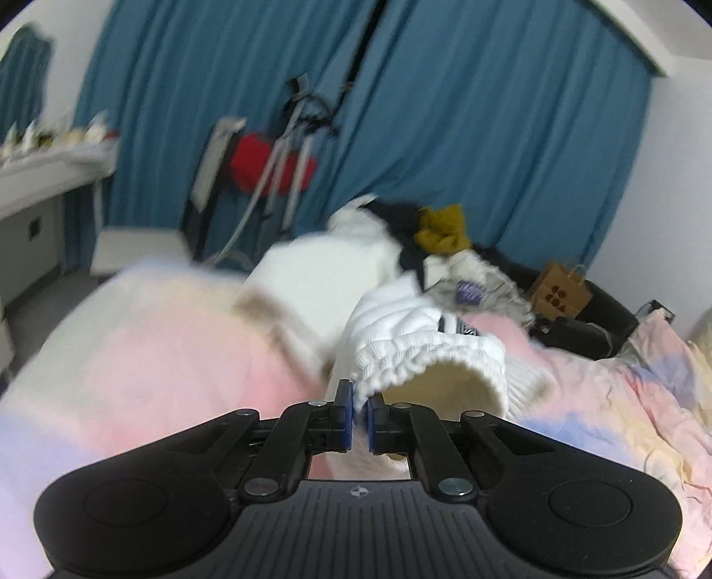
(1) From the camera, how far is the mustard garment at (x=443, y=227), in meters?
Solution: roughly 1.36 meters
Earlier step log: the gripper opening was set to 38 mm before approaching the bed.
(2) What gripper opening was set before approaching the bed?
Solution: The gripper opening was set to 38 mm.
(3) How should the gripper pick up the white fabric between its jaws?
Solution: Close the jaws gently on a fold of the fabric and lift slowly so it doesn't snag or slip.
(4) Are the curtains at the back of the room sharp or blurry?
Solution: Blurry
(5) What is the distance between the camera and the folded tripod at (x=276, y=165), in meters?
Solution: roughly 1.33 meters
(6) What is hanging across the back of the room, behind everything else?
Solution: Long blue curtains
